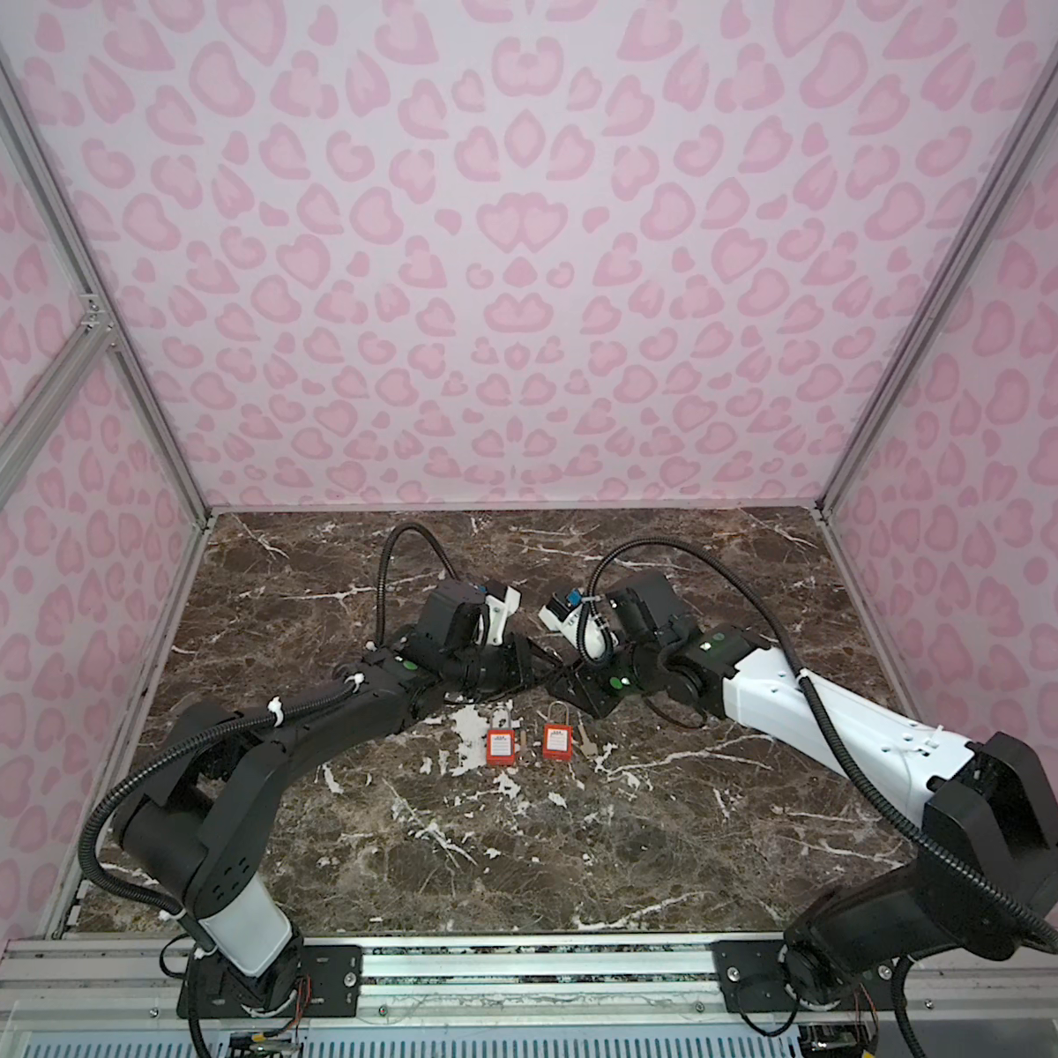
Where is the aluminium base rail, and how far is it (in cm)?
(553, 985), 75.9 cm
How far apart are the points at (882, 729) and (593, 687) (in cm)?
30.3
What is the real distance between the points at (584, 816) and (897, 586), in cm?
66.3
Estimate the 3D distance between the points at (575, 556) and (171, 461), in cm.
72.0
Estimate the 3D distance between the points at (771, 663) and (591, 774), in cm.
39.6
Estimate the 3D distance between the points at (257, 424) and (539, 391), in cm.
48.0
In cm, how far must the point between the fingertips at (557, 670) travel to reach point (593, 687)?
11.3
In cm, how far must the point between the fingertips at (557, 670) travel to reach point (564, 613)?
13.1
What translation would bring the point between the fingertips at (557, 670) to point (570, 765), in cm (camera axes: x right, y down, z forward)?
2.5, 14.2, 6.2
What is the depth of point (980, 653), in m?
0.918
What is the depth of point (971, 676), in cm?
93.1
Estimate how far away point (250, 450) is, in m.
1.164
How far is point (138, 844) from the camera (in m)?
0.470
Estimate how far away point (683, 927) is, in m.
0.787
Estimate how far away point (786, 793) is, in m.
0.886
